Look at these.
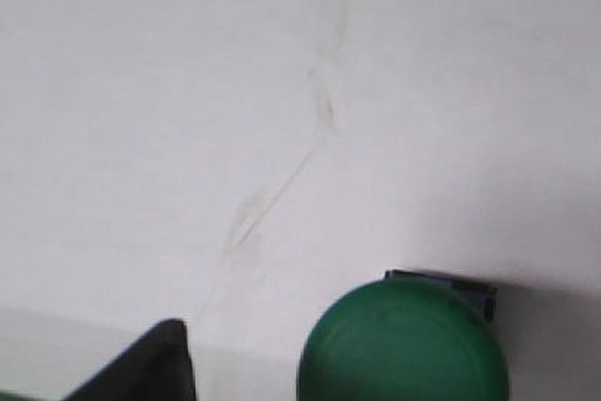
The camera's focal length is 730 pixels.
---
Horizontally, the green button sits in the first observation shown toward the right.
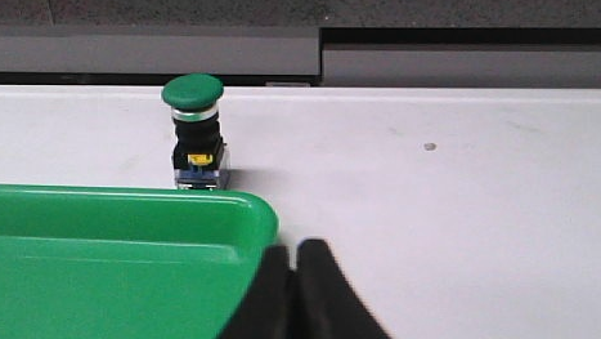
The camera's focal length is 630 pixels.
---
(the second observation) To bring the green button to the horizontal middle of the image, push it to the right.
